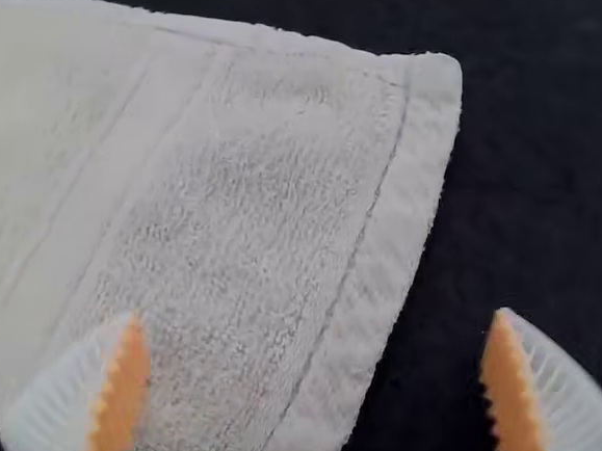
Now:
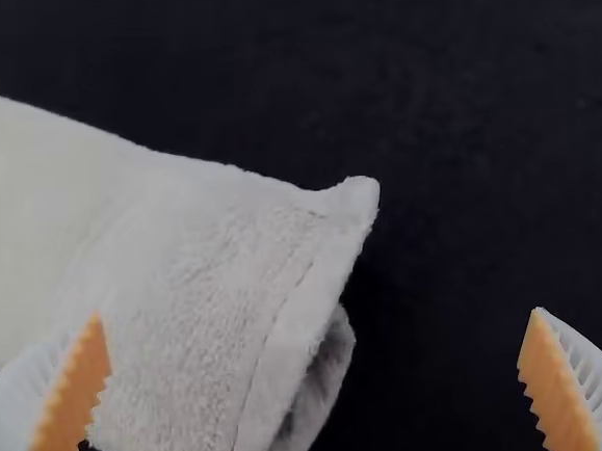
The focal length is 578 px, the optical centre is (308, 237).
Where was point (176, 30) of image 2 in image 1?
out of view
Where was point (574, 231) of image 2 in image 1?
out of view
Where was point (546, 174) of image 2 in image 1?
out of view
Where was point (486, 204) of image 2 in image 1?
out of view
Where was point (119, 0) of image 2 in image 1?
out of view
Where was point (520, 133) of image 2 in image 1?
out of view
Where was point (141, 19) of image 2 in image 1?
out of view
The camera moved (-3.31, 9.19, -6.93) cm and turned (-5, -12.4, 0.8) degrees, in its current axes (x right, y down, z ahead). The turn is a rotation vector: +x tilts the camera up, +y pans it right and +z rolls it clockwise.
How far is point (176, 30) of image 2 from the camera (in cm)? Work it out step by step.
Same point in image 1: out of view, so can't triangulate
Depth by eye ≈ 23.0 cm
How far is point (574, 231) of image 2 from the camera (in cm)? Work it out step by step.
Same point in image 1: out of view, so can't triangulate
Depth by eye ≈ 15.5 cm
